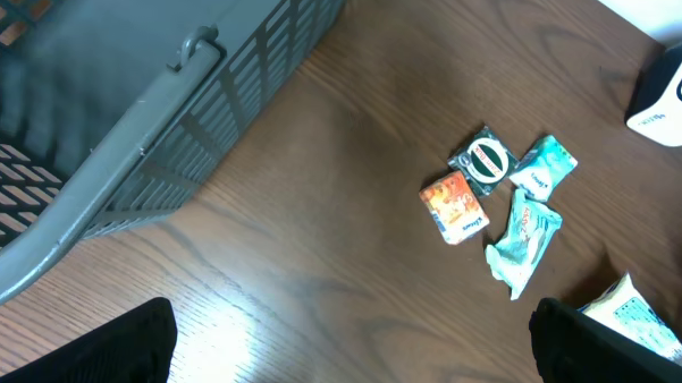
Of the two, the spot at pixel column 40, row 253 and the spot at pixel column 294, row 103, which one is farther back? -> the spot at pixel column 294, row 103
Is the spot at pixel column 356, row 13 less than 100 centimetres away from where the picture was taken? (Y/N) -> Y
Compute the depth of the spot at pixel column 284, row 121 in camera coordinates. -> 44.5 centimetres
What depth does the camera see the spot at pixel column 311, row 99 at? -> 45.2 centimetres
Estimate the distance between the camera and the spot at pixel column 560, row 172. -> 44.6 centimetres
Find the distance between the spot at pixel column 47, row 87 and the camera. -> 38.6 centimetres
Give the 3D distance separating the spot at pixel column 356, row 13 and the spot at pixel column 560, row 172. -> 32.6 centimetres
